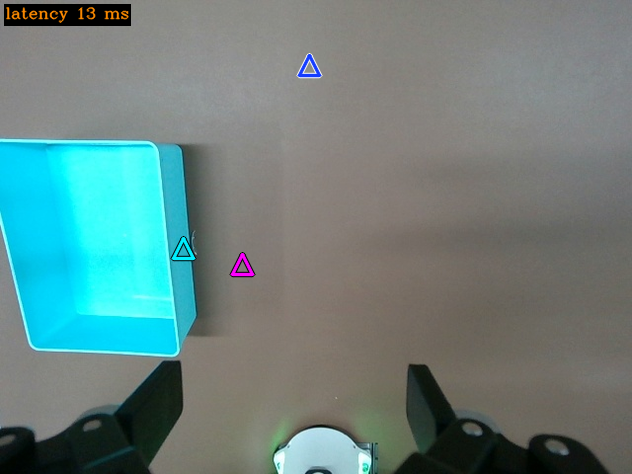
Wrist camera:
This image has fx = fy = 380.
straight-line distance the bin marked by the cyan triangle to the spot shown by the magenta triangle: 98 millimetres.
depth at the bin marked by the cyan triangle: 609 millimetres.
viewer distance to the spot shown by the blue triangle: 550 millimetres.
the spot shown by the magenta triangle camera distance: 642 millimetres.
